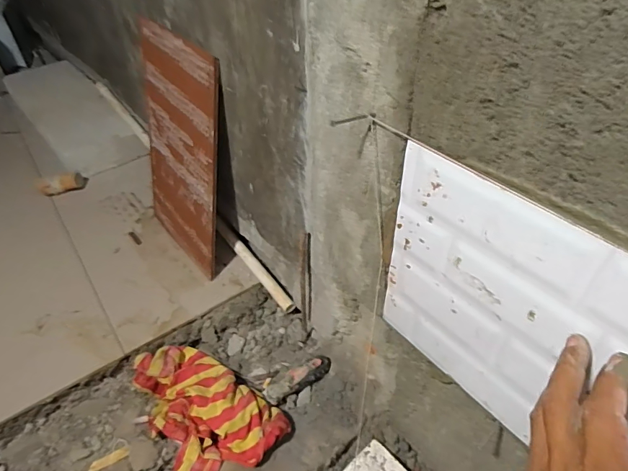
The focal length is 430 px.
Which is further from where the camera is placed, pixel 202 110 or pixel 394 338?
pixel 202 110

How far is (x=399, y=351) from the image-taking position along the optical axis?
1.831 feet

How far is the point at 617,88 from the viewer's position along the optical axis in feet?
0.779

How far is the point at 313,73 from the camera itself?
0.430 m

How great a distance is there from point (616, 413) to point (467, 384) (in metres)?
0.209

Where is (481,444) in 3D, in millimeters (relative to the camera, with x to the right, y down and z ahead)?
(196, 244, 505)

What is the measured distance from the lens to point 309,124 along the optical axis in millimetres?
474

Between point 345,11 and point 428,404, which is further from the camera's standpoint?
point 428,404

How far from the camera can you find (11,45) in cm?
149.4

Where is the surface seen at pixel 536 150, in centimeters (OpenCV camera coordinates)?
(15.0, -5.8, 29.0)

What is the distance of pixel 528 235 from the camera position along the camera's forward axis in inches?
11.98

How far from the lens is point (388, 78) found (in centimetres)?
35.8

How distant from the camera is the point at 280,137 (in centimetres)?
53.7

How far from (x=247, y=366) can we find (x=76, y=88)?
1.023m

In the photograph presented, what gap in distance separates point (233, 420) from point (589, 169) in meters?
0.547

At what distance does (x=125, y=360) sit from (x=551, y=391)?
648 millimetres

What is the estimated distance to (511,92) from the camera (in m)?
0.286

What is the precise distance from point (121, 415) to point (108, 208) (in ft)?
1.532

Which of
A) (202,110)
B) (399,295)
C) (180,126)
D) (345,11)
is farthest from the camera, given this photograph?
(180,126)

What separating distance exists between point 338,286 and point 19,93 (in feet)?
4.122

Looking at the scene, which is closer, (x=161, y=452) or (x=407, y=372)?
(x=407, y=372)

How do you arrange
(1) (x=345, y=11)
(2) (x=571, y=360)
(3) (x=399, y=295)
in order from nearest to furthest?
(2) (x=571, y=360)
(1) (x=345, y=11)
(3) (x=399, y=295)

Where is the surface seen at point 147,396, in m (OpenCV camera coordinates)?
(-0.272, 0.263, 0.705)
